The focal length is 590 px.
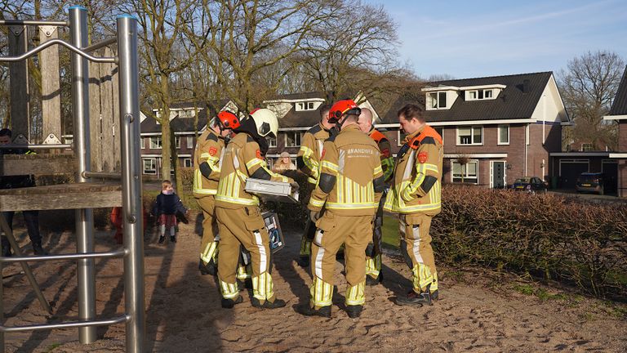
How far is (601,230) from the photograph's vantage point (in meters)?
6.04

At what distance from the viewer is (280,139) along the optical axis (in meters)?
51.4

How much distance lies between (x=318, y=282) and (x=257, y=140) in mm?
1632

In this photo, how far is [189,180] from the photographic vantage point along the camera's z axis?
35469 millimetres

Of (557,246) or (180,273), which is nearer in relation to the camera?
(557,246)

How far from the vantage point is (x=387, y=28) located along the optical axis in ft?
95.1

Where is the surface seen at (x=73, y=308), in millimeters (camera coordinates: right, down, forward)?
(-2597, 1429, 6402)

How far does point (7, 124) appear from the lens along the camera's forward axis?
20000 millimetres

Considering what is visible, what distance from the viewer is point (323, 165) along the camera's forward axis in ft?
19.2

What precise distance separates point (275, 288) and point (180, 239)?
463cm

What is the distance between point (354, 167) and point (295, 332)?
168 centimetres

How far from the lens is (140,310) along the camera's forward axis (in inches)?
146

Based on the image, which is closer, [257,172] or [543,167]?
[257,172]

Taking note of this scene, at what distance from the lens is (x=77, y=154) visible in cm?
469

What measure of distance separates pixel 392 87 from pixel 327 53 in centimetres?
722

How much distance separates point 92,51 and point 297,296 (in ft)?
12.1

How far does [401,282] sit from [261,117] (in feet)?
9.43

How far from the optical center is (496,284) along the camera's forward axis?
23.0 feet

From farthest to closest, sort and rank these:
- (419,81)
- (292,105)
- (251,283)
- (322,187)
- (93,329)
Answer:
(292,105) > (419,81) > (251,283) > (322,187) > (93,329)

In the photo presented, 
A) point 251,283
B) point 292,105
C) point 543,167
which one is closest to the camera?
point 251,283

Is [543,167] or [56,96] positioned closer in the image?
[56,96]

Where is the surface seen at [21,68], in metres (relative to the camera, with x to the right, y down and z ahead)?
(-2.67, -0.99, 5.40)

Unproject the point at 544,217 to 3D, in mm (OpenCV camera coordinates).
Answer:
(2570, 458, 6559)
